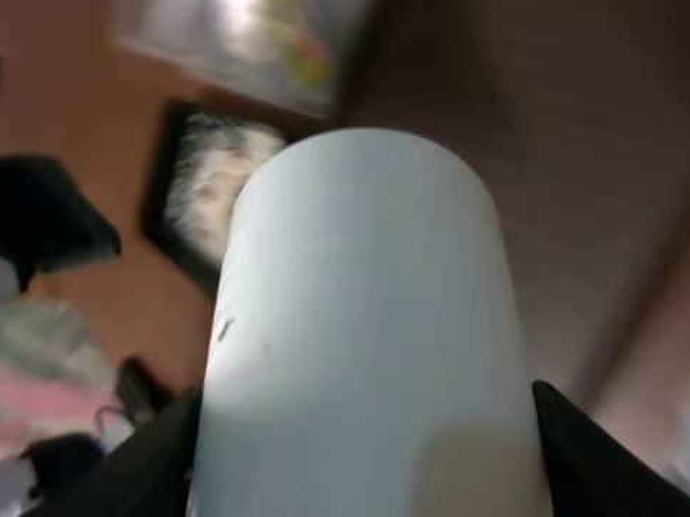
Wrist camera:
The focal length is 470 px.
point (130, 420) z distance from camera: 66.1 centimeters
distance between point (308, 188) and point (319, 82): 38.2 centimeters
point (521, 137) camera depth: 31.4 centimeters
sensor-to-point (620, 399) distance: 26.1 centimeters
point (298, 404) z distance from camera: 7.5 centimeters
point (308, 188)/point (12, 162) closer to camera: point (308, 188)
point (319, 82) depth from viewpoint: 44.5 centimeters
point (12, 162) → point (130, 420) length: 51.2 centimeters
